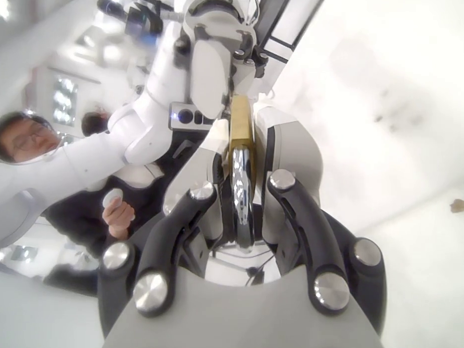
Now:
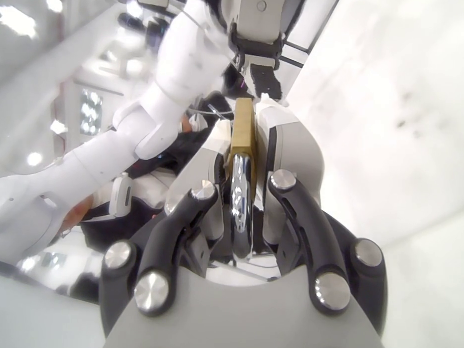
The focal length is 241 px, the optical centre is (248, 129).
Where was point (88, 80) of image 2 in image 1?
[63, 66]
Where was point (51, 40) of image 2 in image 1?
[24, 22]
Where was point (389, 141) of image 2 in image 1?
[367, 135]
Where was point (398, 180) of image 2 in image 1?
[374, 171]
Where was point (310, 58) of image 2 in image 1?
[294, 54]
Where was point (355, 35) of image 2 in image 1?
[339, 33]
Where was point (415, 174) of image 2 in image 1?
[390, 165]
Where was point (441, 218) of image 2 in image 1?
[412, 206]
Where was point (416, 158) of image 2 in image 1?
[391, 151]
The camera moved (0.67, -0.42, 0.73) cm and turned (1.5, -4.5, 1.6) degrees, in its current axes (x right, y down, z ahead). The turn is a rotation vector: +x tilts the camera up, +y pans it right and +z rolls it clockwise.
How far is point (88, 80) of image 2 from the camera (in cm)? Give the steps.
Same point in image 1: (63, 66)
Lens distortion: too large to triangulate
Depth by eye ≈ 451.6 cm
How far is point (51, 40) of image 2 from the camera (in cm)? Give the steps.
Same point in image 1: (24, 22)
Lens distortion: too large to triangulate
Depth by eye ≈ 399.0 cm
